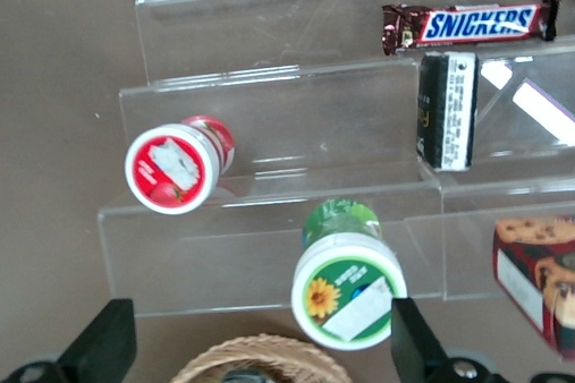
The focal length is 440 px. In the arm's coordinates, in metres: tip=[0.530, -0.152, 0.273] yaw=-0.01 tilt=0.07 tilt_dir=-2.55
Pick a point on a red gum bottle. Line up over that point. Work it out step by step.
Red gum bottle: pixel (175, 166)
Where the gripper would land: (299, 158)
Error right in the image ≈ -0.067 m
Error up in the image ≈ 0.027 m
Image right, in the arm's axes = (cos(yaw), sin(yaw)) = (cos(-0.01), sin(-0.01)) = (1.000, -0.010)
Image up, in the arm's axes = (-sin(yaw), cos(yaw)) = (0.010, 1.000)
Move = error right × image right + error up × image up = -0.067 × (1.000, -0.010) + 0.027 × (0.010, 1.000) = (-0.067, 0.028) m
Goal = tip + move = (0.530, -0.152) + (-0.067, 0.028) = (0.463, -0.124) m
Distance to move = √((-0.067)² + 0.028²) = 0.073 m
Lined up already (within 0.02 m)? 0.073 ≥ 0.02, so no
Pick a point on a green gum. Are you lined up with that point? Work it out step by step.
Green gum: pixel (348, 288)
Where the gripper would land: (299, 158)
Error right in the image ≈ 0.033 m
Error up in the image ≈ -0.021 m
Image right, in the arm's axes = (cos(yaw), sin(yaw)) = (cos(-0.01), sin(-0.01)) = (1.000, -0.010)
Image up, in the arm's axes = (-sin(yaw), cos(yaw)) = (0.010, 1.000)
Move = error right × image right + error up × image up = 0.033 × (1.000, -0.010) + (-0.021) × (0.010, 1.000) = (0.033, -0.021) m
Goal = tip + move = (0.530, -0.152) + (0.033, -0.021) = (0.563, -0.173) m
Distance to move = √(0.033² + (-0.021)²) = 0.039 m
Lined up (within 0.02 m)? 0.039 ≥ 0.02, so no
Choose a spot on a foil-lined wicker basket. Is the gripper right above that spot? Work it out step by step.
Foil-lined wicker basket: pixel (252, 379)
Where the gripper would land: (299, 158)
Error right in the image ≈ -0.044 m
Error up in the image ≈ -0.195 m
Image right, in the arm's axes = (cos(yaw), sin(yaw)) = (cos(-0.01), sin(-0.01)) = (1.000, -0.010)
Image up, in the arm's axes = (-sin(yaw), cos(yaw)) = (0.010, 1.000)
Move = error right × image right + error up × image up = -0.044 × (1.000, -0.010) + (-0.195) × (0.010, 1.000) = (-0.046, -0.195) m
Goal = tip + move = (0.530, -0.152) + (-0.046, -0.195) = (0.484, -0.347) m
Distance to move = √((-0.046)² + (-0.195)²) = 0.200 m
Lined up (within 0.02 m)? 0.200 ≥ 0.02, so no
